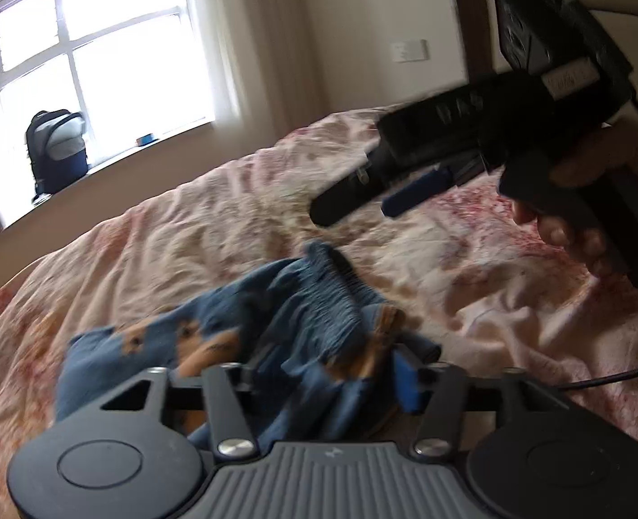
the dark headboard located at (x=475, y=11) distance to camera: 66.4 cm.
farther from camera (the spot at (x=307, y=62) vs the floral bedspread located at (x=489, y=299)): The spot at (x=307, y=62).
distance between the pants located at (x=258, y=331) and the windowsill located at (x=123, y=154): 173.0 cm.
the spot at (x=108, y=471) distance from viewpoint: 4.6 cm.
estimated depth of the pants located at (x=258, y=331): 18.1 cm.
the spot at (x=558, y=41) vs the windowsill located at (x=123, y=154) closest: The spot at (x=558, y=41).
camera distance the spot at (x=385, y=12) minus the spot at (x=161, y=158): -35.6 cm.
